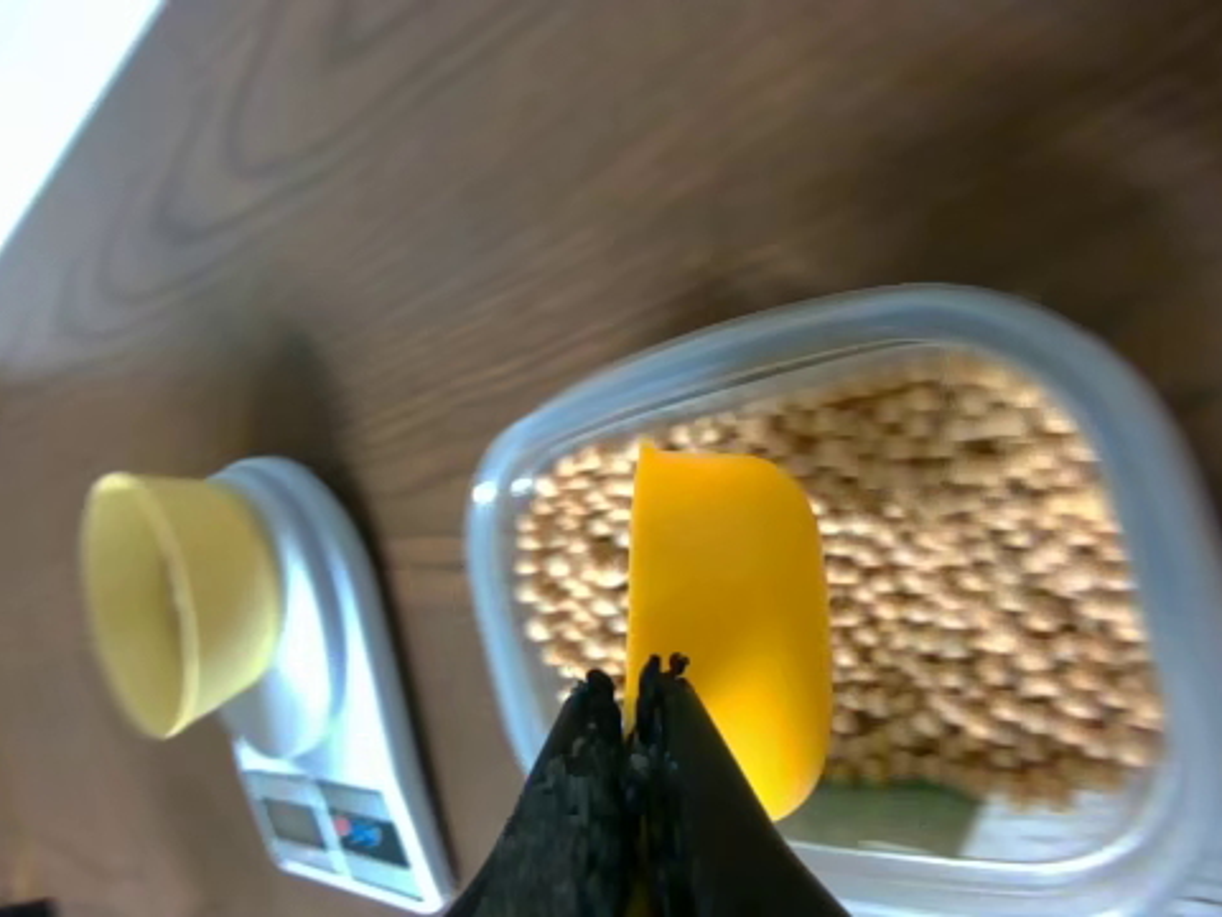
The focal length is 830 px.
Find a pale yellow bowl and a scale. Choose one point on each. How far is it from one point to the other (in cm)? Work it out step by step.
Pale yellow bowl: at (182, 574), depth: about 33.8 cm
Scale: at (327, 760), depth: about 39.2 cm
Difference in the image plane: about 10.5 cm
Depth difference = 39.2 - 33.8 = 5.4 cm
Straight-line distance = sqrt(difference in the image plane^2 + depth difference^2) = sqrt(10.5^2 + 5.4^2) = 11.8 cm
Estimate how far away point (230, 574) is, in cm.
35.5
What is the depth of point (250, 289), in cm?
42.8
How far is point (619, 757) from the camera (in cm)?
7.9
